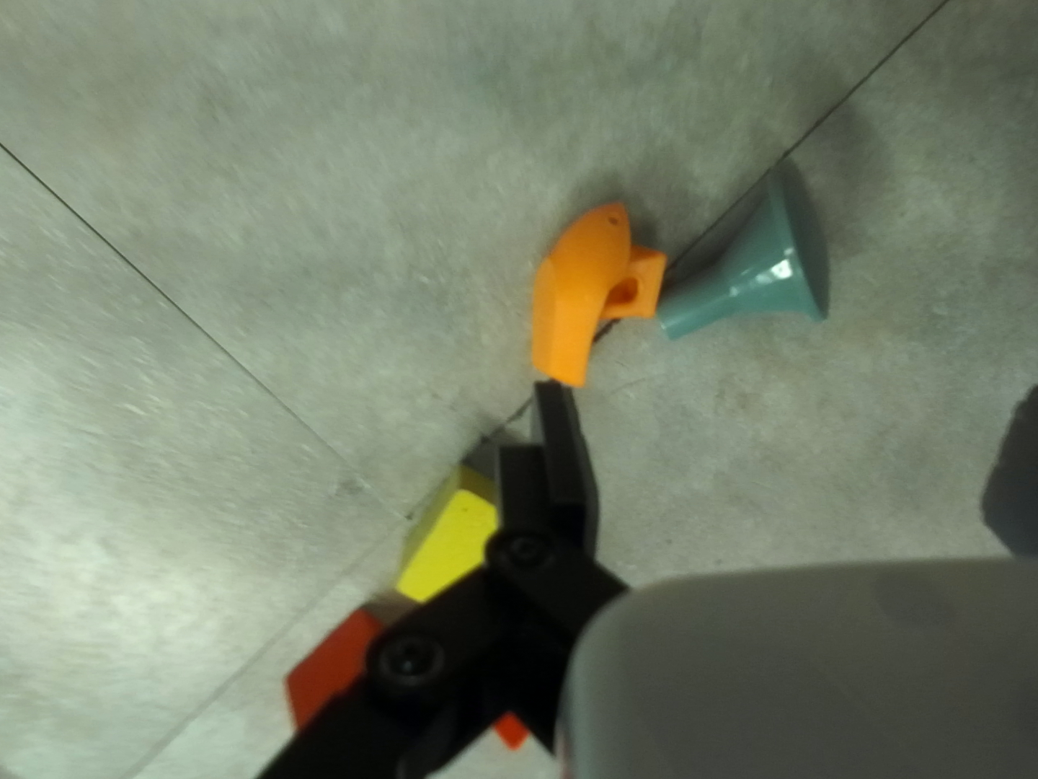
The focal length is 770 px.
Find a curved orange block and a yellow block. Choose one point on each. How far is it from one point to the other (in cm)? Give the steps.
Curved orange block: pixel (598, 280), depth ≈ 24.0 cm
Yellow block: pixel (445, 544), depth ≈ 24.5 cm
Offset in the image plane ≈ 9.7 cm
Depth offset = 24.5 - 24.0 = 0.5 cm
Total distance = sqrt(offset in the image plane^2 + depth offset^2) = sqrt(9.7^2 + 0.5^2) = 9.7 cm
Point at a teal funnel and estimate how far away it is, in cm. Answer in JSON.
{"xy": [766, 277], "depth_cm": 24.5}
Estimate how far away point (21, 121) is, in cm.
22.7
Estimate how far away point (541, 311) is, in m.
0.254
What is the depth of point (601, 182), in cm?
26.4
